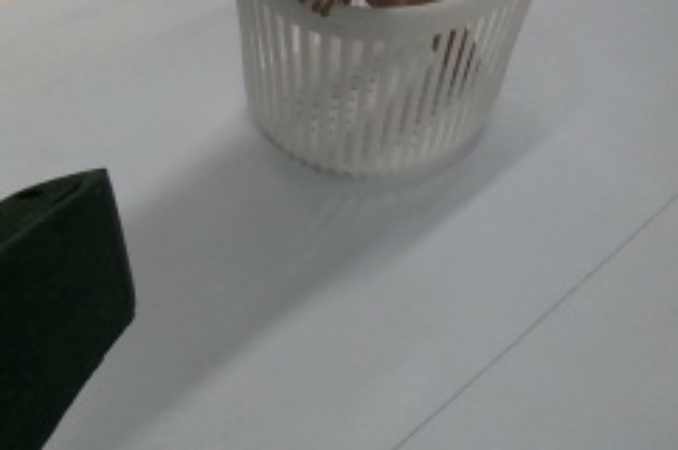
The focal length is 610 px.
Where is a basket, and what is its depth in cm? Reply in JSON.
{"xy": [369, 80], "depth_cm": 22.3}
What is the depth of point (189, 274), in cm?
23.8
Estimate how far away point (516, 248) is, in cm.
26.8
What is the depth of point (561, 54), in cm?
35.3
